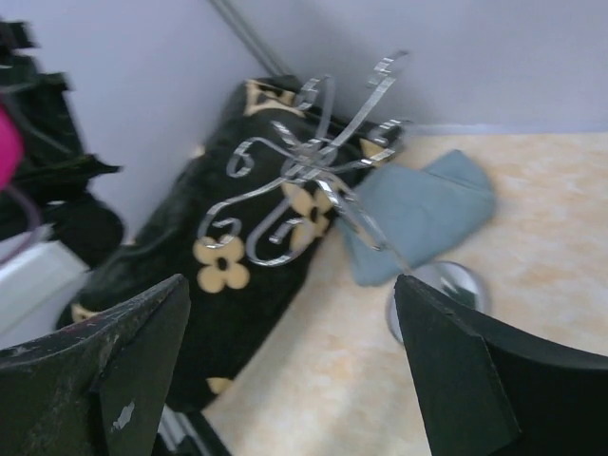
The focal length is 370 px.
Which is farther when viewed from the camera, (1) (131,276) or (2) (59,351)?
(1) (131,276)

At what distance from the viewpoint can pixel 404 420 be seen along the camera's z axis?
475 millimetres

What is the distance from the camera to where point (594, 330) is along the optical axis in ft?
1.338

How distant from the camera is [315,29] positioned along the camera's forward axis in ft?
2.371

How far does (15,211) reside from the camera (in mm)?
364

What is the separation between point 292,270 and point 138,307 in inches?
24.13

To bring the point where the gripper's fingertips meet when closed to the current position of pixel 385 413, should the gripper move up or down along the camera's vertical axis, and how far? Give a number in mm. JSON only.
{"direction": "down", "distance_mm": 224}

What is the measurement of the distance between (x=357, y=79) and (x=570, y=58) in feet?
1.265

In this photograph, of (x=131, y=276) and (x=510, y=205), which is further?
(x=131, y=276)

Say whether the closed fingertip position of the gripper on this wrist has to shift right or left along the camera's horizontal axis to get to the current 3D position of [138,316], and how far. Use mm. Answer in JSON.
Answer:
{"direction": "left", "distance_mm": 41}

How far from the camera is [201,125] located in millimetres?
814

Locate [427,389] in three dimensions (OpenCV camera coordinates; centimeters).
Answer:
(3.8, 4.9, 11.5)

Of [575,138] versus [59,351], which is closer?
[59,351]

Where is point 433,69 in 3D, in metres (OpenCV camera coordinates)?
(0.227, -0.282, 0.646)

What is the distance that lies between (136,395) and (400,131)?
779 millimetres

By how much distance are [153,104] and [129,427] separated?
2.513 ft

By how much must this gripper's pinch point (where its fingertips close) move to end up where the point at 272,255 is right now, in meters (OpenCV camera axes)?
(-0.055, 0.024, 0.536)

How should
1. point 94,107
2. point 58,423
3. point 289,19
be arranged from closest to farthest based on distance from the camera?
point 58,423 → point 94,107 → point 289,19

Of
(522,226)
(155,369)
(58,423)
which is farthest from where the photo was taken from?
(522,226)

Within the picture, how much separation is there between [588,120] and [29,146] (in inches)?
27.44

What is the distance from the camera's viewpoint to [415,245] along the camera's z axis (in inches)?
23.56

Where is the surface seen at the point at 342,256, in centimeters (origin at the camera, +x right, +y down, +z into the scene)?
(7.4, 4.8, 72.0)

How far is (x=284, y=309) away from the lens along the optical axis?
2.360 feet

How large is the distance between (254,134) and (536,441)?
67.9cm

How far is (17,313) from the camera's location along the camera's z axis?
39.2 cm

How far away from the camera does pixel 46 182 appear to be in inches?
14.60

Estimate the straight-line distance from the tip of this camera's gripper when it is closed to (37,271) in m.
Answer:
0.369
